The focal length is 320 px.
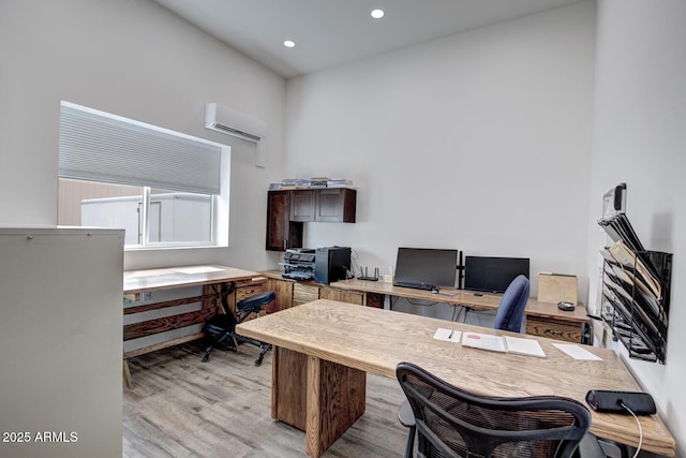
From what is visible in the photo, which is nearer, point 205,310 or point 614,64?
point 614,64

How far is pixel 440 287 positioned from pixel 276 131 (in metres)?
3.40

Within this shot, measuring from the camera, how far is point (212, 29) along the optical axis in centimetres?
389

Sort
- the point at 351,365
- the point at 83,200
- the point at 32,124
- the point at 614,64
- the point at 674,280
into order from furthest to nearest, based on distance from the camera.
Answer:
the point at 83,200, the point at 32,124, the point at 614,64, the point at 351,365, the point at 674,280

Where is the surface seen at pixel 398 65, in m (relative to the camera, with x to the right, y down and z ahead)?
(0.73, -2.15, 4.19)

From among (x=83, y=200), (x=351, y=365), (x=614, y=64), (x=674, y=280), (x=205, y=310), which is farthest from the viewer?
(x=205, y=310)

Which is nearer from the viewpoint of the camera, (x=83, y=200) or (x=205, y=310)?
(x=83, y=200)

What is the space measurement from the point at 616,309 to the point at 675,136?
0.81 m

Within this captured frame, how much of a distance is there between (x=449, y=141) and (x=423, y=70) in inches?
39.2

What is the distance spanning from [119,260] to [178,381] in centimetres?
189

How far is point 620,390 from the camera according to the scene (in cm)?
128

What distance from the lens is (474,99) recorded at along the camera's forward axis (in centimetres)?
370

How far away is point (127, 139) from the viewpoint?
3396 millimetres

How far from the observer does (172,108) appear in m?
3.65

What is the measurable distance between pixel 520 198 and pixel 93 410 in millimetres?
3843

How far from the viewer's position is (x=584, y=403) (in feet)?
3.92

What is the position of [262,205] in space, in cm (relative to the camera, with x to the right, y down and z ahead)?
(-124, -36, 488)

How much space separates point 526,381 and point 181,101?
4.19 m

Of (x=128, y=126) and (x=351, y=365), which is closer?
(x=351, y=365)

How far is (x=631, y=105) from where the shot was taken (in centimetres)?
180

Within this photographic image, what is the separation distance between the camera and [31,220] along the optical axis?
2.64 meters

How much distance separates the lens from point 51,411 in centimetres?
135

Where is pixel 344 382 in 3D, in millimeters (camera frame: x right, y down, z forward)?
(11, 1071, 2225)
